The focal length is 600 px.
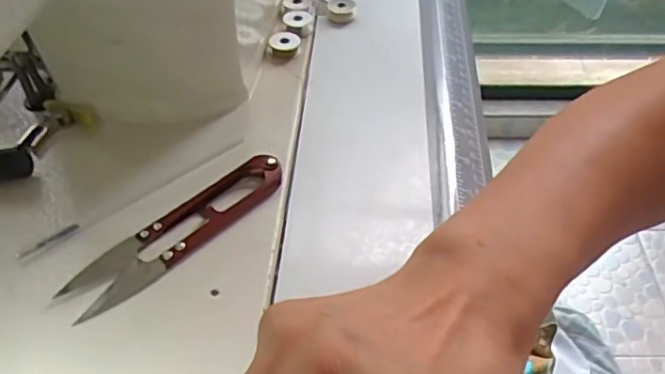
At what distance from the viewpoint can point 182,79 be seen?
0.34 metres

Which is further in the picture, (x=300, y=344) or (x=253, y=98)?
(x=253, y=98)

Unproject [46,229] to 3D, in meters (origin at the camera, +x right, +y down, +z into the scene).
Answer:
(-0.136, 0.021, 0.295)

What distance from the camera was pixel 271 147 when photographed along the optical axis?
0.33m

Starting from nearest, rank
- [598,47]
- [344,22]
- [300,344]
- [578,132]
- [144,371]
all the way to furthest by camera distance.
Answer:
[300,344]
[144,371]
[578,132]
[344,22]
[598,47]

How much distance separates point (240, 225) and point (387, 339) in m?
0.13

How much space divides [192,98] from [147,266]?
11.3 centimetres

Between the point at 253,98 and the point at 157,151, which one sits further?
the point at 253,98

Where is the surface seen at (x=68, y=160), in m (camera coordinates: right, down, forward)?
(-0.142, -0.014, 0.334)

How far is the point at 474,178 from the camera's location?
1.102 feet

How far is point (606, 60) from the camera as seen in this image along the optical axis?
4.990 feet

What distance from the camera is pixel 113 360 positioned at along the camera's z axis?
25.0 centimetres

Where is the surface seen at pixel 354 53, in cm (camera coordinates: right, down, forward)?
(1.5, -9.2, 41.5)

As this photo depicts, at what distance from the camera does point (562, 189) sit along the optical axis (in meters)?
0.26

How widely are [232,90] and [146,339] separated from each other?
160 millimetres

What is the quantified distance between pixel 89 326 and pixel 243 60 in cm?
19.5

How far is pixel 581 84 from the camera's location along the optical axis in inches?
59.29

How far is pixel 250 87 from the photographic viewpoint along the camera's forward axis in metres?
0.38

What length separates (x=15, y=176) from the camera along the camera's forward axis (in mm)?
316

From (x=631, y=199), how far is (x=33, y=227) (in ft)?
0.96

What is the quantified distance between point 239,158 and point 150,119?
0.06 metres

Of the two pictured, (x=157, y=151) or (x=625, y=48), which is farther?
(x=625, y=48)

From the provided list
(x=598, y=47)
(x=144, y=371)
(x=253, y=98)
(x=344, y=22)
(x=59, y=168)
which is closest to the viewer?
(x=144, y=371)
